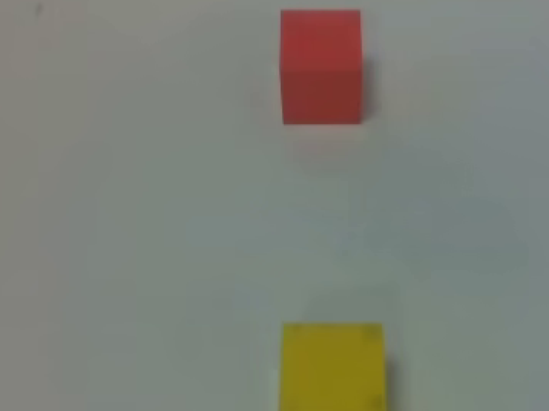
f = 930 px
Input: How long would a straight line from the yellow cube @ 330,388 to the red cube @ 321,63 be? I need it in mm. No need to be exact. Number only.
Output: 169
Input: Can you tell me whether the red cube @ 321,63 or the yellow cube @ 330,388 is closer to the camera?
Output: yellow cube
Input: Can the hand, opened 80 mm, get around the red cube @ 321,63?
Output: yes
